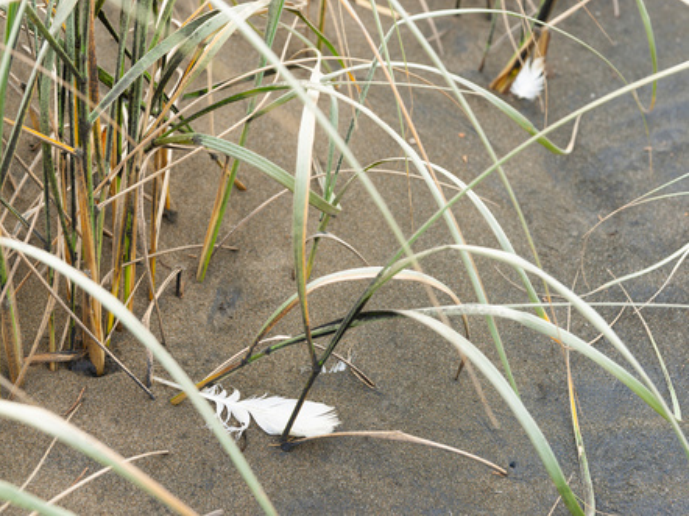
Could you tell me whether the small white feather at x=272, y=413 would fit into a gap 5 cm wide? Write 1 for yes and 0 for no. 1
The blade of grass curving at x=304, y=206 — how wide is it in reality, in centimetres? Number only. 0.5
